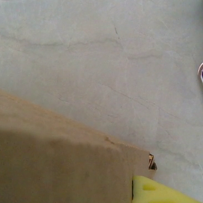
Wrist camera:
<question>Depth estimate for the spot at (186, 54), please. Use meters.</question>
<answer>approx. 0.256 m</answer>
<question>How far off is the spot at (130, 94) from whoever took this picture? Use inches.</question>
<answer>approx. 10.5 in</answer>
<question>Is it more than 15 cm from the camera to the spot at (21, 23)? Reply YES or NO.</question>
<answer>YES</answer>
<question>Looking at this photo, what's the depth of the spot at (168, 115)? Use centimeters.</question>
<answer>approx. 24.9 cm</answer>
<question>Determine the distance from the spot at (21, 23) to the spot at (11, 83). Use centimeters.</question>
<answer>approx. 9.0 cm</answer>
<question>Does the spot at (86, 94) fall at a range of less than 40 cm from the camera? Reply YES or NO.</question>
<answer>YES</answer>
